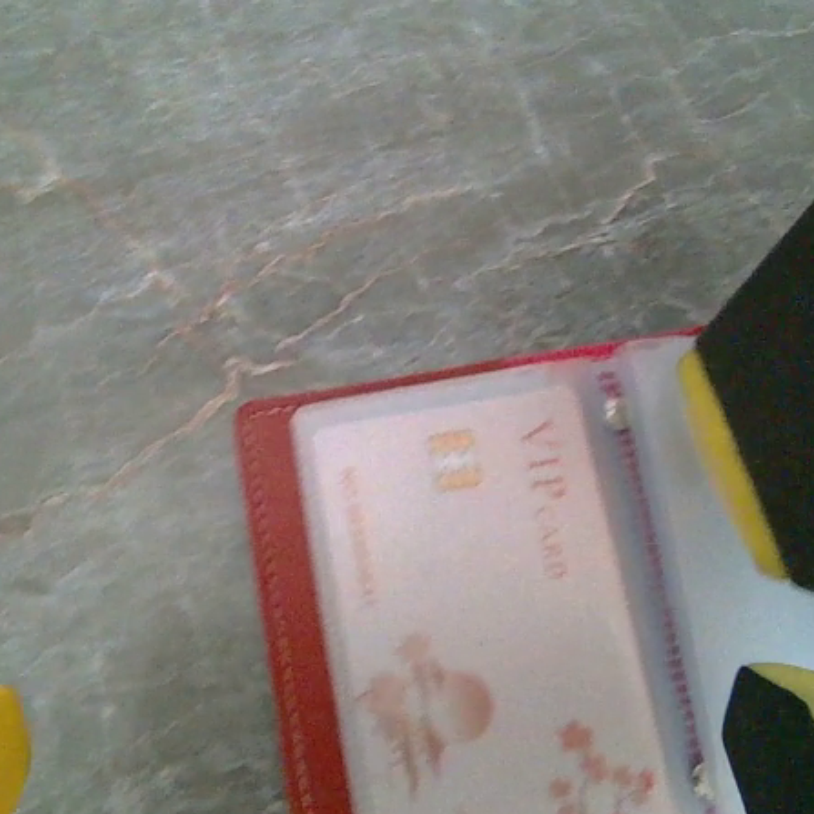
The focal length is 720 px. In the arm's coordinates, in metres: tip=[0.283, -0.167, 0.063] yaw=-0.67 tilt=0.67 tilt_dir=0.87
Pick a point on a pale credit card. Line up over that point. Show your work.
Pale credit card: at (501, 738)
Going straight down, the gripper lands at: (371, 665)
Gap right in the picture ≈ 0.025 m
Gap up in the picture ≈ -0.014 m
Picture right, in the arm's axes = (cos(yaw), sin(yaw)) = (cos(-0.67), sin(-0.67)) = (0.784, -0.621)
Picture up, in the arm's axes = (-sin(yaw), cos(yaw)) = (0.621, 0.784)
Move = gap right × picture right + gap up × picture up = 0.025 × (0.784, -0.621) + (-0.014) × (0.621, 0.784) = (0.011, -0.027) m
New position = tip + move = (0.283, -0.167) + (0.011, -0.027) = (0.294, -0.194) m
Length of the move = √(0.011² + (-0.027)²) = 0.029 m
Lined up to begin with (within 0.02 m)? 0.029 ≥ 0.02, so no
